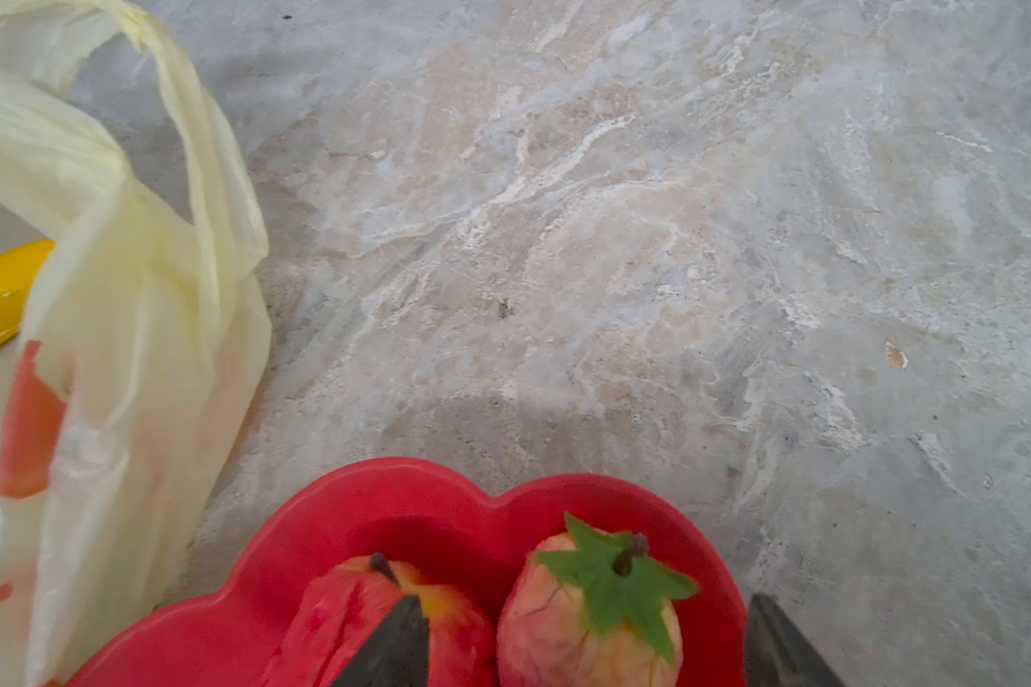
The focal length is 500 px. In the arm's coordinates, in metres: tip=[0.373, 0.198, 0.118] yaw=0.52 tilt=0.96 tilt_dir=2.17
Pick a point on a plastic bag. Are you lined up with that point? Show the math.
Plastic bag: at (145, 319)
Where the gripper would land if lowered straight down: (604, 617)
Error right in the image: about -0.165 m
Error up in the image: about 0.089 m
Image right, in the arm's axes = (cos(yaw), sin(yaw)) = (cos(0.52), sin(0.52)) = (0.868, 0.497)
Image up, in the arm's axes = (-sin(yaw), cos(yaw)) = (-0.497, 0.868)
Move = error right * image right + error up * image up = -0.165 * (0.868, 0.497) + 0.089 * (-0.497, 0.868) = (-0.187, -0.005) m
Target = tip + move = (0.373, 0.198) + (-0.187, -0.005) = (0.186, 0.193) m
Length of the move = sqrt((-0.187)^2 + (-0.005)^2) = 0.187 m
Lined up (within 0.02 m)? 0.187 >= 0.02, so no
